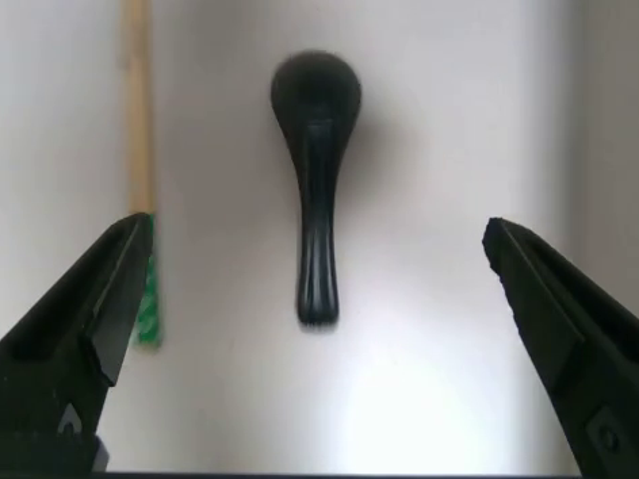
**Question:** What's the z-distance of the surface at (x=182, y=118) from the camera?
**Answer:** 25.5 cm

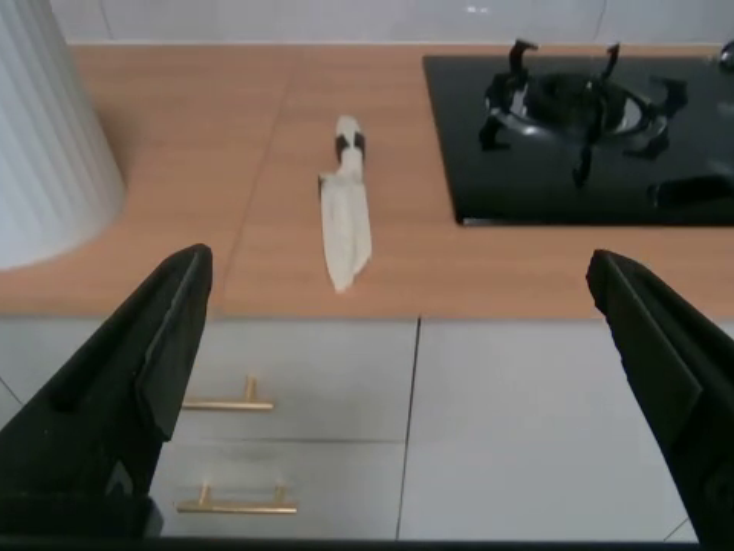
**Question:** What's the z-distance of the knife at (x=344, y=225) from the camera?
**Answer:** 43.6 cm

